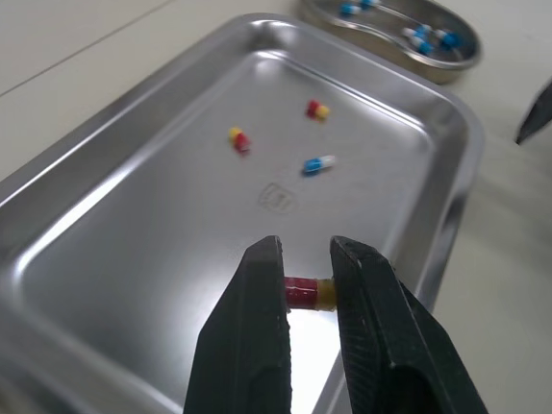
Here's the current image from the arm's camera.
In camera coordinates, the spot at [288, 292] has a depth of 9 cm.
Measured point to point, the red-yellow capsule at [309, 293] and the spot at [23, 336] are 13 cm apart.
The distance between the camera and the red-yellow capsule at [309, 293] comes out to 9 cm.
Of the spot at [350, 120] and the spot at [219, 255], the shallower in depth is the spot at [219, 255].
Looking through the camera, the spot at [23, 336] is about 15 cm away.
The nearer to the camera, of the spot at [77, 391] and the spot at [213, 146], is the spot at [77, 391].
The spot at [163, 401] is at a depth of 16 cm.
